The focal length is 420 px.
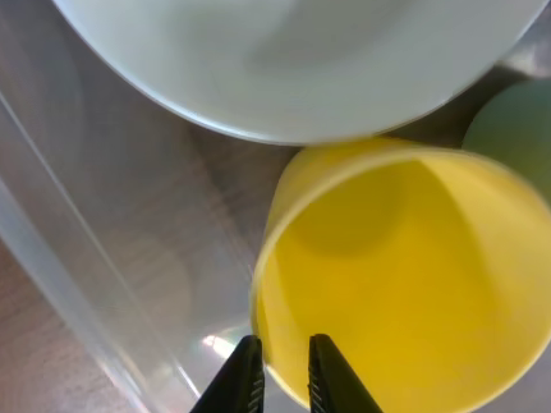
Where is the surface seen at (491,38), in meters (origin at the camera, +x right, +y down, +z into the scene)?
(0.051, -0.039, 0.095)

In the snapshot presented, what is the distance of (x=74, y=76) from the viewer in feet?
0.522

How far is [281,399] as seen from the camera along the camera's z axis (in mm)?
218

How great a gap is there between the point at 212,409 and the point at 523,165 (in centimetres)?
10.6

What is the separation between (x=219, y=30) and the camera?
0.126 meters

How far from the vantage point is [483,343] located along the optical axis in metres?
0.118

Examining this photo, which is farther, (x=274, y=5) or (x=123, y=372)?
(x=123, y=372)

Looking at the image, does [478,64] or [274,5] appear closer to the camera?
[478,64]

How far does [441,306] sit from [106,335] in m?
0.153

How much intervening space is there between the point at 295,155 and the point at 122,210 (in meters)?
0.077

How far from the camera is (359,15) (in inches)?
4.98

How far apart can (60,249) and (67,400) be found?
0.086m

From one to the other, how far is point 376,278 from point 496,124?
0.070 meters

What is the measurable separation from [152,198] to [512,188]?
0.441ft

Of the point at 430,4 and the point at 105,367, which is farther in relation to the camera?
the point at 105,367

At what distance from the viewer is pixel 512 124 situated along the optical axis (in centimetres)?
13.2

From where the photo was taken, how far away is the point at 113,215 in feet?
0.587

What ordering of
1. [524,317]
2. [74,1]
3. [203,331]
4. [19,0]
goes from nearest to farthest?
[74,1] → [524,317] → [19,0] → [203,331]

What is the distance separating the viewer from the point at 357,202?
165 mm

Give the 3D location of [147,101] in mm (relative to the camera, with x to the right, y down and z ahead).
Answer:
(-50, -41, 163)

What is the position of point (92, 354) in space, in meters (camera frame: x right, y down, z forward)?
(-0.089, 0.072, 0.204)

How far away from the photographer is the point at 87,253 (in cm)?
18.5

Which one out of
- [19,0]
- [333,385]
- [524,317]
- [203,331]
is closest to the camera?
[333,385]
